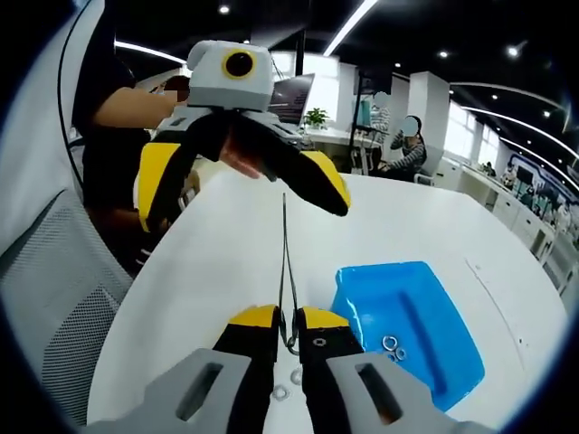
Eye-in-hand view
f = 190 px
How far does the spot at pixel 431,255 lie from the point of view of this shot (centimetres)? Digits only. 27.8
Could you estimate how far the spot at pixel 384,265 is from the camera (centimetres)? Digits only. 18.5
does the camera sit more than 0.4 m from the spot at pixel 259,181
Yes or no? Yes.
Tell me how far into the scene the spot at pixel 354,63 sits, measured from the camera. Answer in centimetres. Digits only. 300.8
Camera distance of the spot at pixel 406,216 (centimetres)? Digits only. 40.0
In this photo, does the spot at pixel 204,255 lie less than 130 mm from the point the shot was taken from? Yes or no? No.
